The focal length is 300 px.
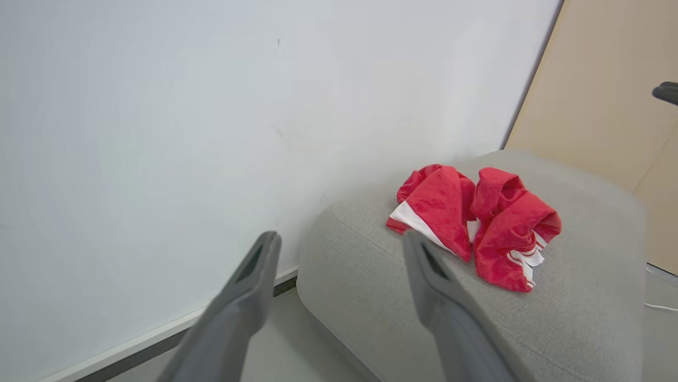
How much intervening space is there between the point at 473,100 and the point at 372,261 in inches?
36.16

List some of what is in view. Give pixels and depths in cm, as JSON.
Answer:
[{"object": "clothing", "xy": [494, 227], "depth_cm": 43.6}, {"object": "beige panel", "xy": [636, 103], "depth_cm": 120.9}, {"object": "seat", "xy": [588, 326], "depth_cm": 39.1}]

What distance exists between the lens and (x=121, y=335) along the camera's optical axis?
1.707 ft

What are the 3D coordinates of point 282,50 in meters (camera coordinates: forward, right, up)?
(0.540, -0.098, 0.243)

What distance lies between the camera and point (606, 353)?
0.363 m

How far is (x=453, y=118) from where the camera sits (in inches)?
44.03

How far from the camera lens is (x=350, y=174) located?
818 millimetres

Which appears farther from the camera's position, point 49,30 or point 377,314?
point 377,314

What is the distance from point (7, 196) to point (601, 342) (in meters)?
0.777

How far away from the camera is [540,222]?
1.471 feet

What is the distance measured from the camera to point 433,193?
1.682 feet

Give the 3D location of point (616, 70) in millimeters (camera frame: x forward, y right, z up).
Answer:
(1234, 1123, 490)

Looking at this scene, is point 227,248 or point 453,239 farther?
point 227,248

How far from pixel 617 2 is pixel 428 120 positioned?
3.181 feet

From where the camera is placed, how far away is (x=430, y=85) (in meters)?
0.915

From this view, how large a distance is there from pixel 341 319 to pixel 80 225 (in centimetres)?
45.1

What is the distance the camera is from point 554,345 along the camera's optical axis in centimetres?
37.0

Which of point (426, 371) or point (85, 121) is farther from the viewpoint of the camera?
point (426, 371)
